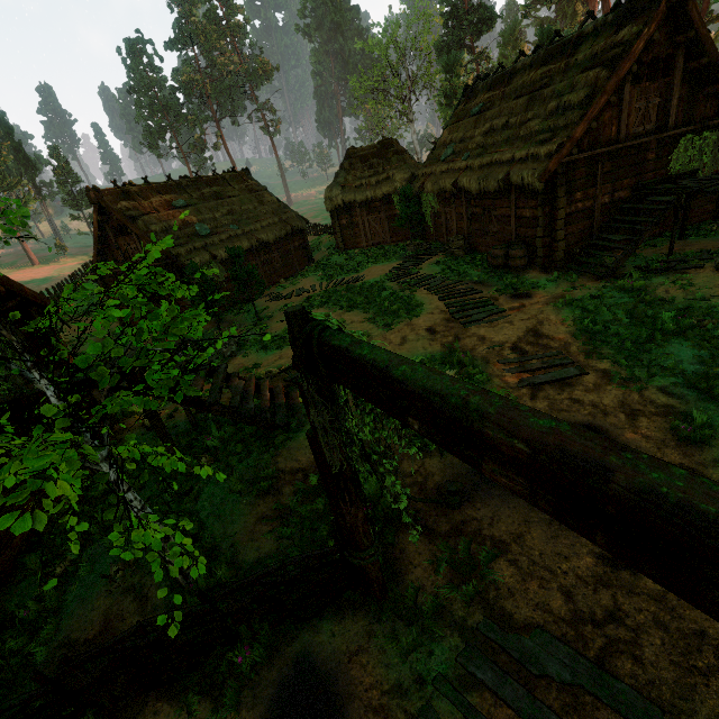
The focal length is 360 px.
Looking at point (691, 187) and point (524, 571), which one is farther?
point (691, 187)

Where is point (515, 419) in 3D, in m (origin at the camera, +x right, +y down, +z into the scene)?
(0.62, 0.24, 1.44)

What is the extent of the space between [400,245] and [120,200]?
16466 mm

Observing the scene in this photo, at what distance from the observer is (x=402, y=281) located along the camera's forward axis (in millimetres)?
16234

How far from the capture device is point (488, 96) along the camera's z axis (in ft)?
60.5

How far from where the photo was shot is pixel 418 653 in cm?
383

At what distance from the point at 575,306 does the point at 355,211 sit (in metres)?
19.2

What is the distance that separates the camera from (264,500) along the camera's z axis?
6141 mm

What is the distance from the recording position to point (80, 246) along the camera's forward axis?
224ft

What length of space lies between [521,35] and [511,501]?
320 ft

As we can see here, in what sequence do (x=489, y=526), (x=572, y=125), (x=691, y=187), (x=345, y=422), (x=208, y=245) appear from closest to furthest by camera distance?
(x=345, y=422) → (x=489, y=526) → (x=691, y=187) → (x=572, y=125) → (x=208, y=245)

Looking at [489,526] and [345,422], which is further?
[489,526]

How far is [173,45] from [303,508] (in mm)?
80730

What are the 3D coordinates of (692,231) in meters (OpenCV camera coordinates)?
(12.89, -4.94, 13.91)

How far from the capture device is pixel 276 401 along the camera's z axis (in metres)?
8.15

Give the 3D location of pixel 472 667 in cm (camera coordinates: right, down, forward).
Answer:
(113, 309, 361)

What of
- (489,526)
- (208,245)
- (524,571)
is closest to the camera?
(524,571)

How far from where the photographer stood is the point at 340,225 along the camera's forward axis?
26.3m

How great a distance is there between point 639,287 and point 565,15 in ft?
245

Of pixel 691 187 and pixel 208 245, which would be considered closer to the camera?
pixel 691 187

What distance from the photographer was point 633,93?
12.3 meters

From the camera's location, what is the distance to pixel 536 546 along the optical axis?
15.0 feet

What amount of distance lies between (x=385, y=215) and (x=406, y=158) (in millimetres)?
3942
